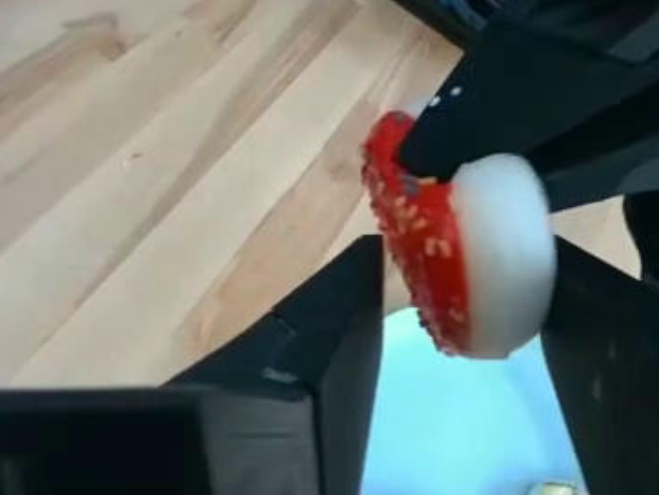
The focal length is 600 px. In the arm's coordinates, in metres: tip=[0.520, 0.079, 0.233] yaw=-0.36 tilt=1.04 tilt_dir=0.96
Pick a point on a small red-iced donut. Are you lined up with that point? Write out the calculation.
Small red-iced donut: pixel (454, 252)
Spot straight below the gripper: (473, 269)
Offset right in the image ≈ -0.011 m
Offset up in the image ≈ -0.006 m (as if seen from straight overhead; perspective puts the point's pixel above the landing spot)
Image right, in the arm's axes = (cos(yaw), sin(yaw)) = (cos(-0.36), sin(-0.36)) = (0.936, -0.352)
Image up, in the arm's axes = (-sin(yaw), cos(yaw)) = (0.352, 0.936)
Move = offset right × image right + offset up × image up = -0.011 × (0.936, -0.352) + (-0.006) × (0.352, 0.936) = (-0.012, -0.002) m
Target = tip + move = (0.520, 0.079) + (-0.012, -0.002) = (0.508, 0.077) m
Distance to move = √((-0.012)² + (-0.002)²) = 0.012 m
Lined up (within 0.02 m)? 0.012 < 0.02, so yes
